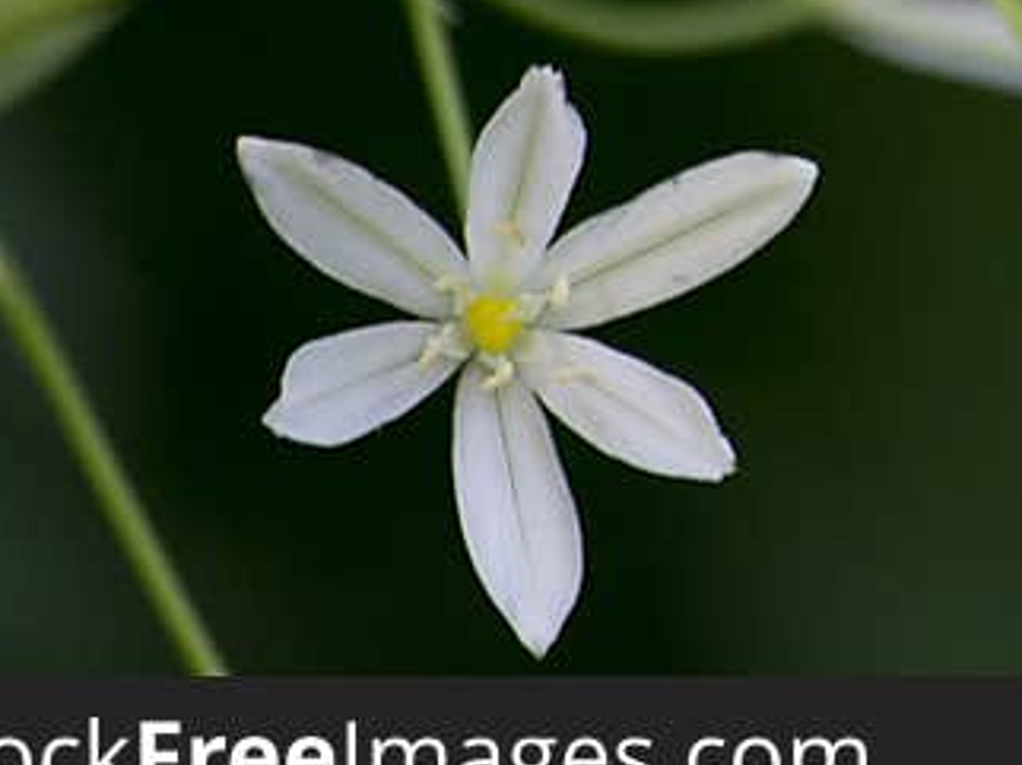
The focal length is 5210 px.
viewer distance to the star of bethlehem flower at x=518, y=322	234 millimeters
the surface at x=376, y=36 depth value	343 millimeters
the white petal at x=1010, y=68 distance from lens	296 millimeters
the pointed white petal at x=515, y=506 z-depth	234 millimeters
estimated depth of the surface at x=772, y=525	346 millimeters
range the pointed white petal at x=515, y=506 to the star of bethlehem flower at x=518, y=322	8 millimeters
